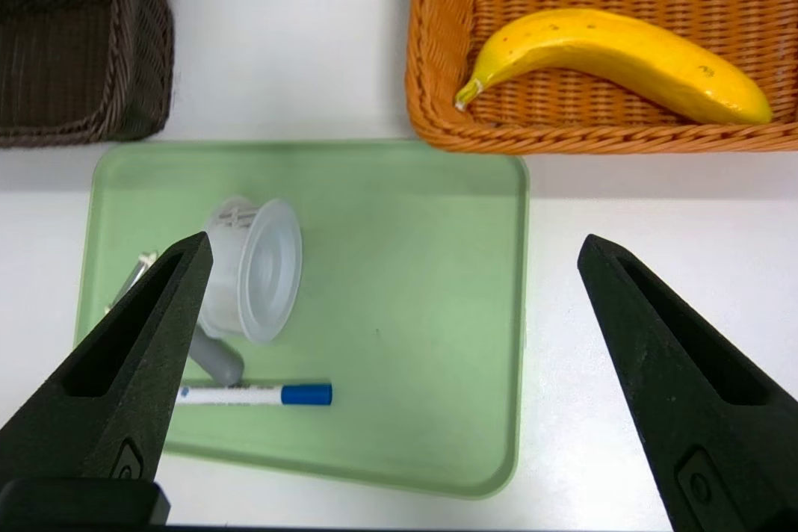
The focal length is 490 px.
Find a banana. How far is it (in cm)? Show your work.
Position in the image: (595, 42)
Endpoints: (477, 57), (741, 71)
Size in the image = √((741 − 477)² + (71 − 57)²) = 264 px
True size ≈ 17.1 cm
Depth = focal length × true size ÷ size in the image = 490 × 17.1 ÷ 264 = 31.7 cm
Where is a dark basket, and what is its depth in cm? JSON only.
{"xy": [0, 73], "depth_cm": 49.1}
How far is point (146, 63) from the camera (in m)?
0.40
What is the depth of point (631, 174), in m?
0.36
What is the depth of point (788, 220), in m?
0.33
